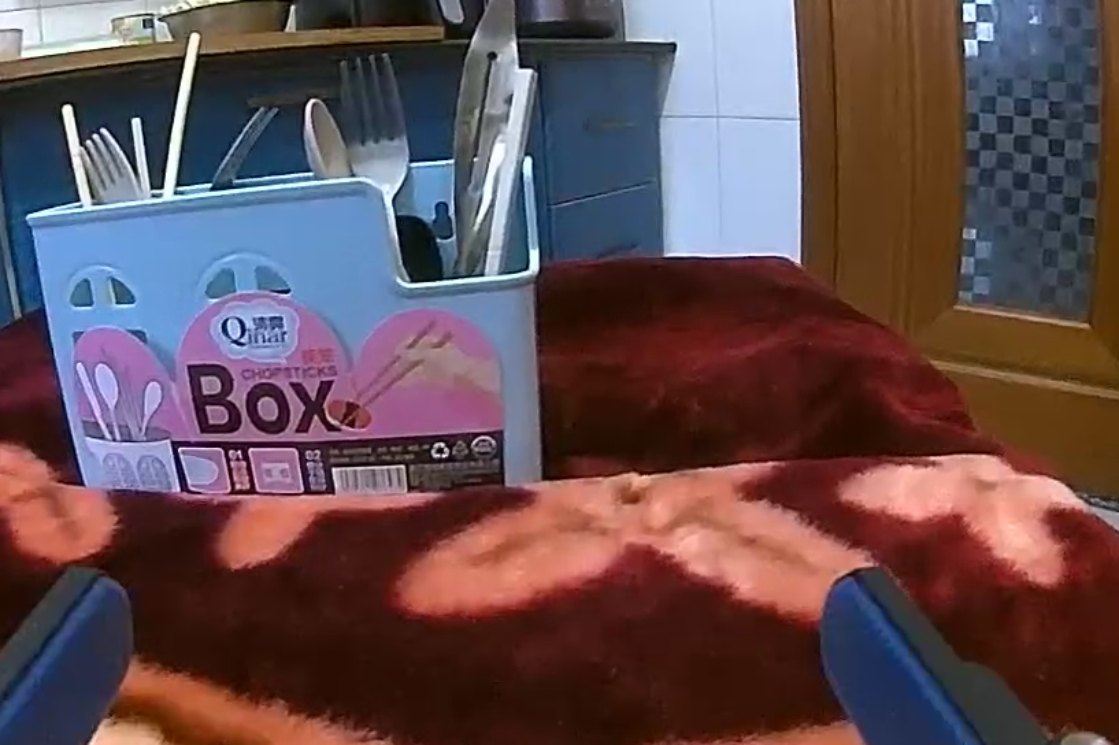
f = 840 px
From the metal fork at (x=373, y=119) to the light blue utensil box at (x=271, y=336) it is 9.7 cm.
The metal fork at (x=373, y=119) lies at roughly 31.8 cm from the camera.
